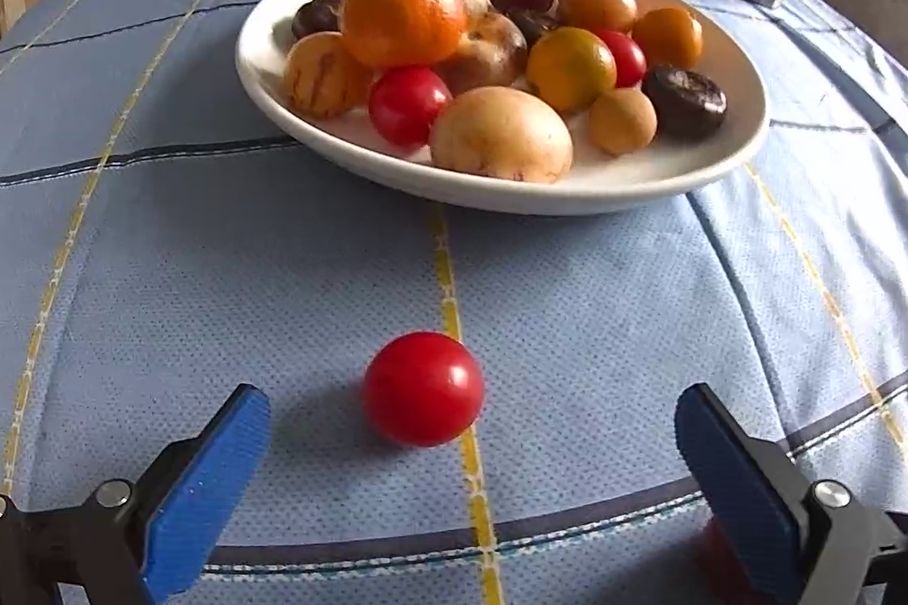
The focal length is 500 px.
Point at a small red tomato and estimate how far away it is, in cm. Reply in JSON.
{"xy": [422, 388], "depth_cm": 11.3}
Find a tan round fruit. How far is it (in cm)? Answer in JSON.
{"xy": [620, 122], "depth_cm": 18.3}
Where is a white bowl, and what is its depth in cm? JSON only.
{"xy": [260, 64], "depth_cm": 18.6}
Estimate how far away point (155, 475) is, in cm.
7.0
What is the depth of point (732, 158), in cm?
15.7
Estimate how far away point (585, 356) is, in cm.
15.0
